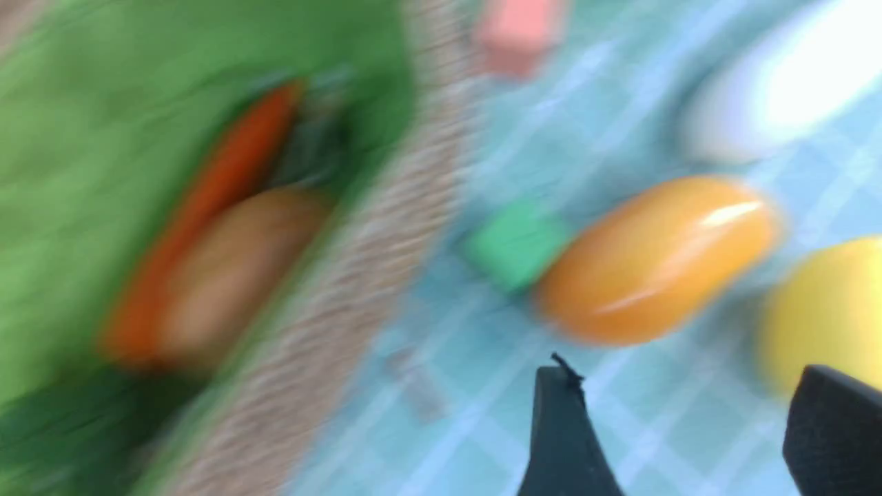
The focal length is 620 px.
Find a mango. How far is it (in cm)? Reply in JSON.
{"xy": [654, 258], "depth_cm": 27.4}
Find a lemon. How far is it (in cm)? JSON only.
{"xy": [827, 309], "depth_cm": 28.1}
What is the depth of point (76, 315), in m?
0.276
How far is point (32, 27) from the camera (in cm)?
21.7
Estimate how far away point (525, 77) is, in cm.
34.9
